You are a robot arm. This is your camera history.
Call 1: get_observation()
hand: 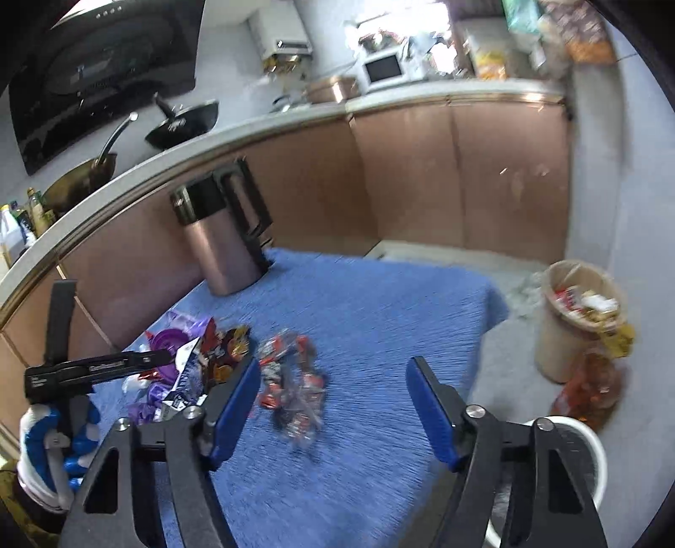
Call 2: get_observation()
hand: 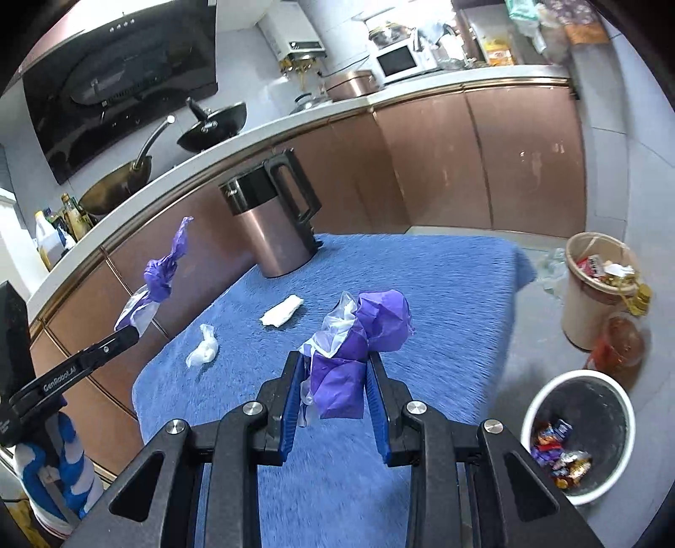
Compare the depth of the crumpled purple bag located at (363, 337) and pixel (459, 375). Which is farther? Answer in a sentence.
Of the crumpled purple bag located at (363, 337) and pixel (459, 375), the one sitting further away is pixel (459, 375).
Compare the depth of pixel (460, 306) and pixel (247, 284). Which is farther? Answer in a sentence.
When pixel (460, 306) and pixel (247, 284) are compared by camera distance, the farther is pixel (247, 284).
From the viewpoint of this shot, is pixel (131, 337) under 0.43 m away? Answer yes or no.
Yes.
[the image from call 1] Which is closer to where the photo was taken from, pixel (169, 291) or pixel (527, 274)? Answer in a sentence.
Between pixel (169, 291) and pixel (527, 274), the one more in the foreground is pixel (169, 291).
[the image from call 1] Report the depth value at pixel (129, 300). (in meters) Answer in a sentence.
The camera is separated from pixel (129, 300) by 0.500 m.
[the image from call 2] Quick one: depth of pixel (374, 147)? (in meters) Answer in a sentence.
The photo places pixel (374, 147) at a depth of 1.026 m.
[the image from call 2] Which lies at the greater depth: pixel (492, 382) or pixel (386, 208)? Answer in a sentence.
Between pixel (492, 382) and pixel (386, 208), the greater distance from the camera belongs to pixel (386, 208).
